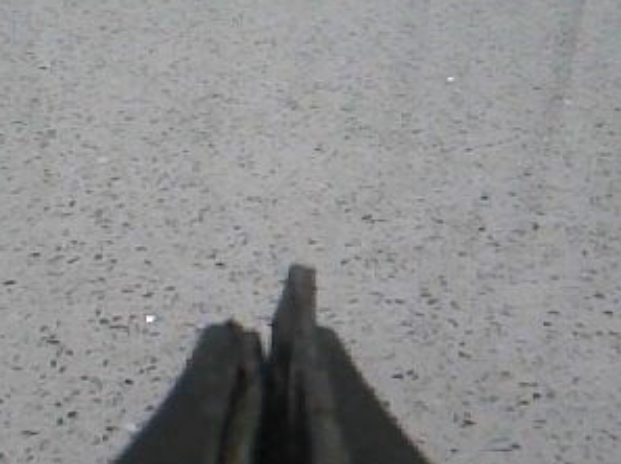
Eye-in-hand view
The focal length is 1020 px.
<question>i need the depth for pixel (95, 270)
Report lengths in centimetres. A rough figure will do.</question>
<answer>Depth: 27 cm.</answer>
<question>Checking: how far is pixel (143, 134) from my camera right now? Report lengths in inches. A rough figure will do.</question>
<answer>I'd say 13 in.</answer>
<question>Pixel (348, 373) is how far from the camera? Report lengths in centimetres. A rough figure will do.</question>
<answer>Close to 11 cm.</answer>
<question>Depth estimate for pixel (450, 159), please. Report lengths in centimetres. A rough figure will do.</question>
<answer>The depth is 34 cm.</answer>
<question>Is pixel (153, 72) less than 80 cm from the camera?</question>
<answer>Yes.</answer>
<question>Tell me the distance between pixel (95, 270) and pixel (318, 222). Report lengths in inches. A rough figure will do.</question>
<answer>That's roughly 3 in.</answer>
